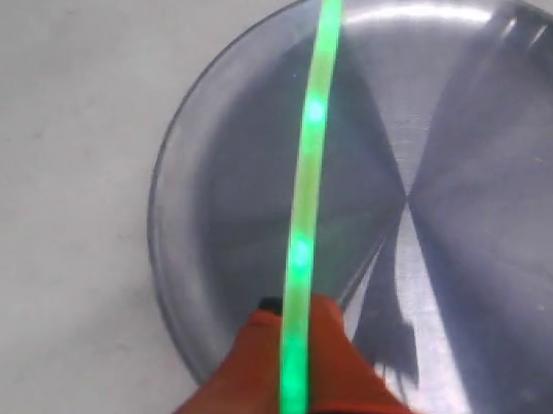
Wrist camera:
the plate at <503, 233> further than 100 millimeters from cam
Write 1 for yes and 0 for no.
=> 1
Depth reading at pixel <149, 254> (mm)?
=> 258 millimeters
How far apart, point to point, are the plate at <503, 233> and pixel <0, 12> (mm)?
=> 317 millimeters
What's the range from the camera to pixel <264, 403> (mm)?
=> 74 millimeters
Give me the direct distance from pixel <264, 403> to pixel <529, 91>. Measure in mm.
=> 248 millimeters
Pixel <175, 103>: less than 700 millimeters from camera? Write 1 for yes and 0 for no.
=> 1
